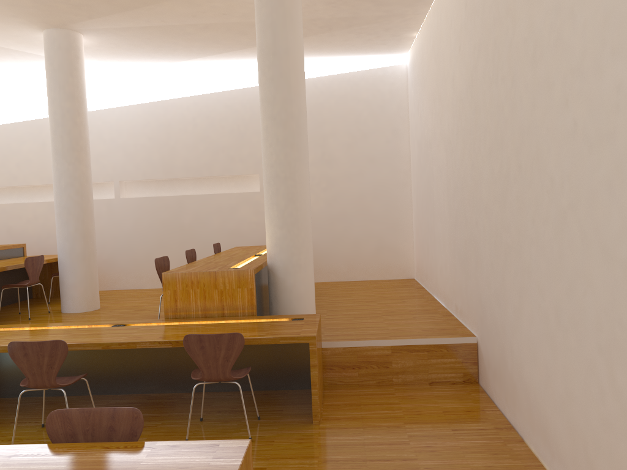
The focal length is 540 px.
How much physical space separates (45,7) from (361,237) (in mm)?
4841

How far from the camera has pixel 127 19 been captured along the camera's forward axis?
5.93 meters

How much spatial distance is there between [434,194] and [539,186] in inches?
126

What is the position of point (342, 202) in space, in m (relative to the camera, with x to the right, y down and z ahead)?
(0.43, -0.47, 7.99)

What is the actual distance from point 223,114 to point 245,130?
0.40 m

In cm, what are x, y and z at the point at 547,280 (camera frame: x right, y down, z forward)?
(120, 24, 280)

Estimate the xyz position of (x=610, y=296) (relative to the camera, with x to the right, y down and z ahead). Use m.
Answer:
(1.17, 0.24, 2.14)

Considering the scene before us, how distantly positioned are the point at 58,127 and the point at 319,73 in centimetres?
370

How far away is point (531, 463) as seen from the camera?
297cm

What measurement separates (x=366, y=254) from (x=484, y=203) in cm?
411

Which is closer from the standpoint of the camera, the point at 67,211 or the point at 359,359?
the point at 359,359

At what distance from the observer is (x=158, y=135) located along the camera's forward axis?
8080 mm

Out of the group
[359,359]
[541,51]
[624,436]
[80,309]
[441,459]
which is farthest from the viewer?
[80,309]

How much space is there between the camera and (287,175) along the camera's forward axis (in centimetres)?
478

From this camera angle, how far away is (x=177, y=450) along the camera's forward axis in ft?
6.35

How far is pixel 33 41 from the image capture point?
21.9ft

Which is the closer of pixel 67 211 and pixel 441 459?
pixel 441 459

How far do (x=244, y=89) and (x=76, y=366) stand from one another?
15.9ft

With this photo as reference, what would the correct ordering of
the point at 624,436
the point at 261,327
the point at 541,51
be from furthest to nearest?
1. the point at 261,327
2. the point at 541,51
3. the point at 624,436

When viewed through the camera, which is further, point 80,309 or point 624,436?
point 80,309

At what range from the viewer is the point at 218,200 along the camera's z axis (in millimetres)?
8081

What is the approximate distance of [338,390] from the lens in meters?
4.32

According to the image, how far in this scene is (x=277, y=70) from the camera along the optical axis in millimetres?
4745
